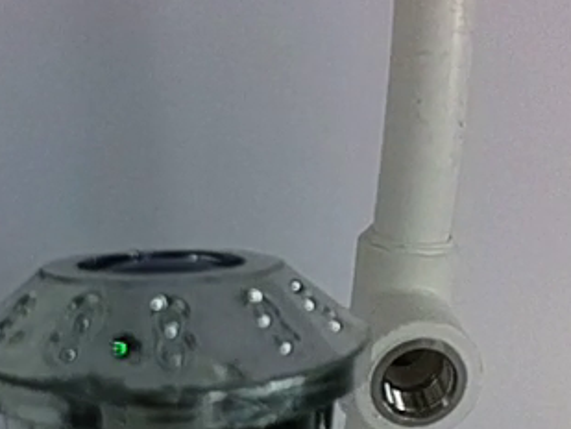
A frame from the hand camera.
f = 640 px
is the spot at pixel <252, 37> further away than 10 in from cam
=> Yes.
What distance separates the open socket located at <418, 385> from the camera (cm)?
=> I'd say 18.7 cm.
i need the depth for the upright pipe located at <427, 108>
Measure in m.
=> 0.196 m from the camera.
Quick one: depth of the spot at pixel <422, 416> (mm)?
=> 181 mm, roughly.
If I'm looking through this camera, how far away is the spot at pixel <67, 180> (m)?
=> Approximately 0.521 m.
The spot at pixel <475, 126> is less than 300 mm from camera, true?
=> No.
